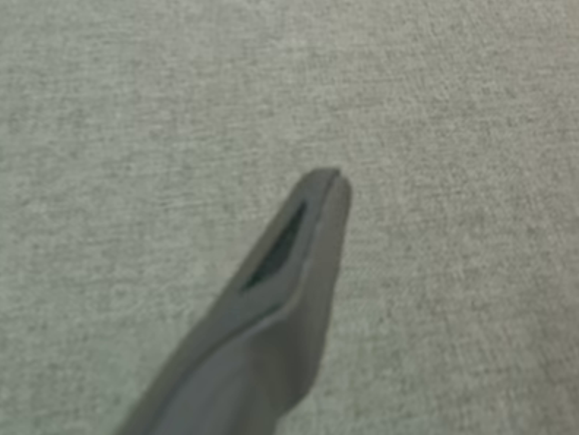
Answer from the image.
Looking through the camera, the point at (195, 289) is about 13.5 cm away.
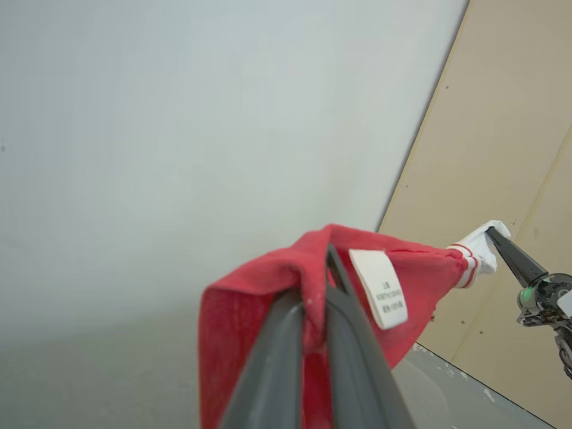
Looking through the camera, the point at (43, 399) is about 34.3 cm away.
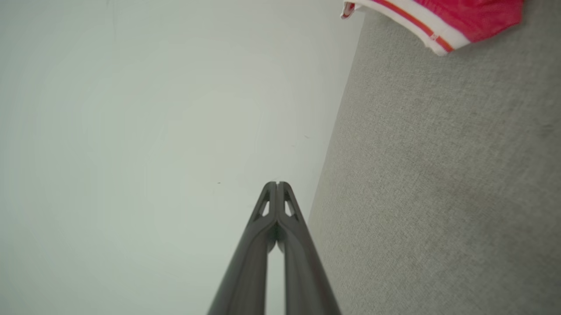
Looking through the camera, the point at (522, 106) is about 10.7 cm away.
